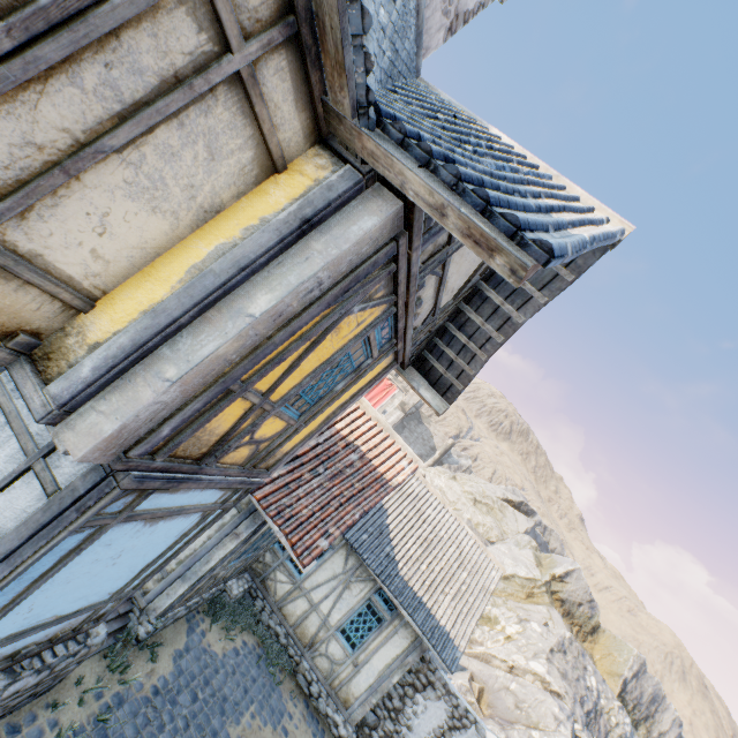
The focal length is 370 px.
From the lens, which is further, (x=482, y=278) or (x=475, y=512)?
(x=475, y=512)

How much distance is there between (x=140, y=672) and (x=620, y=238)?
1003cm

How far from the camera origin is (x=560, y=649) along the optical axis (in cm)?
2112

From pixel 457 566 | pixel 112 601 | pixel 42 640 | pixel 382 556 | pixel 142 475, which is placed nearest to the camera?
pixel 142 475

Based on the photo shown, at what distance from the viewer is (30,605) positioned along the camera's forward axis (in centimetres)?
344

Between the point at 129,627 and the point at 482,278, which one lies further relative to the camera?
the point at 129,627

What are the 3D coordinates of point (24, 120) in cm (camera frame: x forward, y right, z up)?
(178, -166, 120)

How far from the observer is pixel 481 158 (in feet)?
11.7

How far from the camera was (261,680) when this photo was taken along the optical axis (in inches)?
353

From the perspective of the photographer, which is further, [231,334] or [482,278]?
[482,278]

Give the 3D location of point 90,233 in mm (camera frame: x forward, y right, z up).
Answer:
(2357, -1779, 866)

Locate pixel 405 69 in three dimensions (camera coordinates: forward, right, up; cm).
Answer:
(478, 47, 387)

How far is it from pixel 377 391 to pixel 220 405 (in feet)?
144

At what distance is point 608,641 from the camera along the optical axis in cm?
2820

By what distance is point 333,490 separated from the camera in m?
7.99

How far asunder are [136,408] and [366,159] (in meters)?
2.45

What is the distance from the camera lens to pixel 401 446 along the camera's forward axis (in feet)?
31.1

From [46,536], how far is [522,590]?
112ft

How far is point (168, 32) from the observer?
1.91 m

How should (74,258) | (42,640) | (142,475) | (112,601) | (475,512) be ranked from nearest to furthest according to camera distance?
1. (74,258)
2. (142,475)
3. (42,640)
4. (112,601)
5. (475,512)

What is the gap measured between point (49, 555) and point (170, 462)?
1097 millimetres

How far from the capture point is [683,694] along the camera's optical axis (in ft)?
183

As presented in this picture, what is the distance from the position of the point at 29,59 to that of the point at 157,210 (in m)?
0.96
